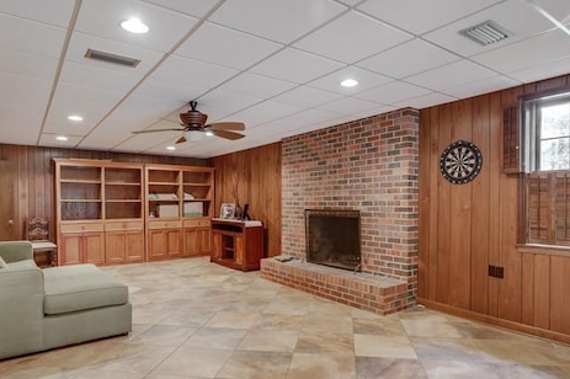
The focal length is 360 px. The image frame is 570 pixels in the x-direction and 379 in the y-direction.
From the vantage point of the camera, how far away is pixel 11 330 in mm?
2916

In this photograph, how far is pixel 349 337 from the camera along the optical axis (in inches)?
130

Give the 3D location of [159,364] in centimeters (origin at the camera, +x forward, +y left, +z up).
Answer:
(278, 98, -138)

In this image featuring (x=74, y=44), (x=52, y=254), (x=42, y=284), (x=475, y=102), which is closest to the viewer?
(x=74, y=44)

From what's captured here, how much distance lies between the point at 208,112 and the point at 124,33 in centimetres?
206

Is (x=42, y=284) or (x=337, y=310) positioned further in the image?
(x=337, y=310)

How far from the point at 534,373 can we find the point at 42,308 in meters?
3.95

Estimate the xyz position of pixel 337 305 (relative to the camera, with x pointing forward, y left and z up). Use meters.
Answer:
(4.34, -0.65, -1.43)

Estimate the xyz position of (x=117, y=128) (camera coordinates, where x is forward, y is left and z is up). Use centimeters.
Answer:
(547, 245, 88)

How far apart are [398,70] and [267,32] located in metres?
1.26

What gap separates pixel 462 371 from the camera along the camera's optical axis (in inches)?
103

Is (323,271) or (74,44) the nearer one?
(74,44)

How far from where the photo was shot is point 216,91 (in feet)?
12.0

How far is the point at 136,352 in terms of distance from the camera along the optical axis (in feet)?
9.92

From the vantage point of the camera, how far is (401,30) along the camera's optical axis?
239cm

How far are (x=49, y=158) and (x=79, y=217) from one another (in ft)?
4.21

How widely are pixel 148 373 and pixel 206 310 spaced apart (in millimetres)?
1524

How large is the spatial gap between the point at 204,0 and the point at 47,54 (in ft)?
4.96

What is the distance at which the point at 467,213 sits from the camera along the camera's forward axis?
12.9ft

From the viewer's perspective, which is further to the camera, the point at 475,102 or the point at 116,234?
the point at 116,234

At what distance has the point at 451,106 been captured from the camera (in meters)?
4.10

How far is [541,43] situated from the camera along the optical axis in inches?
103

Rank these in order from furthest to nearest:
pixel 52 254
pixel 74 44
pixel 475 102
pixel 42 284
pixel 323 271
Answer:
1. pixel 52 254
2. pixel 323 271
3. pixel 475 102
4. pixel 42 284
5. pixel 74 44
